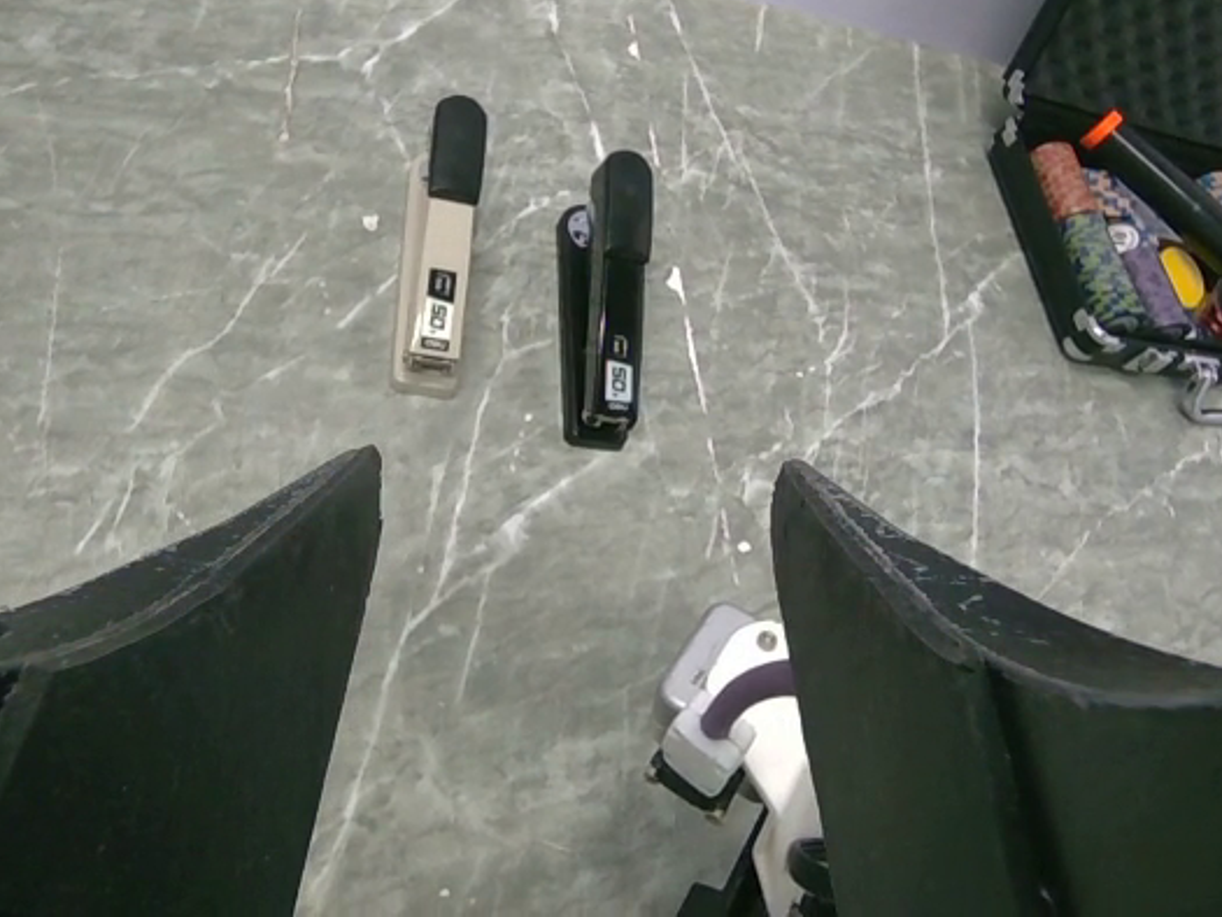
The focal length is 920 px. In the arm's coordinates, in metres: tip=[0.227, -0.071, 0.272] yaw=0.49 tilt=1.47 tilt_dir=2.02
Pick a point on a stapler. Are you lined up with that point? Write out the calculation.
Stapler: pixel (441, 194)
Where the gripper would land if it went straight down: (347, 753)
Offset right in the image ≈ -0.005 m, ignoring height (the point only appears right of the landing spot because of the viewpoint)
Offset up in the image ≈ 0.244 m
Image right, in the arm's axes = (cos(yaw), sin(yaw)) = (cos(0.49), sin(0.49)) = (0.882, 0.471)
Image up, in the arm's axes = (-sin(yaw), cos(yaw)) = (-0.471, 0.882)
Move = offset right · image right + offset up · image up = -0.005 · (0.882, 0.471) + 0.244 · (-0.471, 0.882) = (-0.119, 0.213) m
New position = tip + move = (0.227, -0.071) + (-0.119, 0.213) = (0.108, 0.142) m
Distance to move = √((-0.119)² + 0.213²) = 0.244 m
Lined up (within 0.02 m)? 0.244 ≥ 0.02, so no
